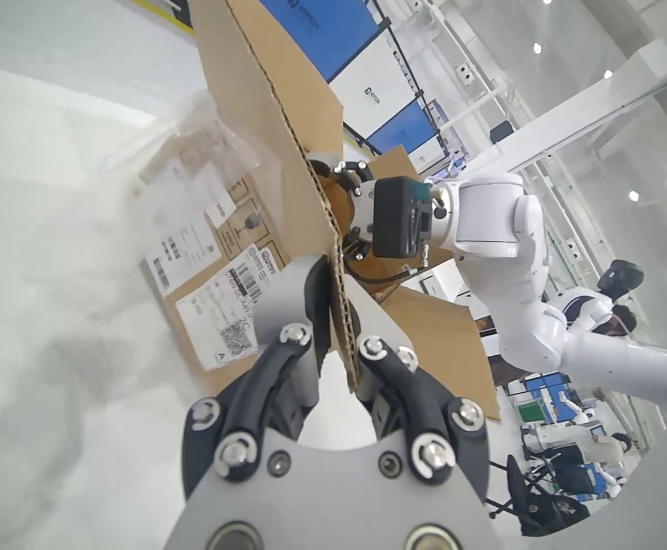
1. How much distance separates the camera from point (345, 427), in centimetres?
45.3 cm.
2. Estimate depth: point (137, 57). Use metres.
1.302 m.
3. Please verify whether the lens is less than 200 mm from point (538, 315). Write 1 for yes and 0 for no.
0
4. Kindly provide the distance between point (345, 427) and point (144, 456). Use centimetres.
31.2 cm.
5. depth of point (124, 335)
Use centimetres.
26.1 cm.
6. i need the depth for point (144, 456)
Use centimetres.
23.0 cm.
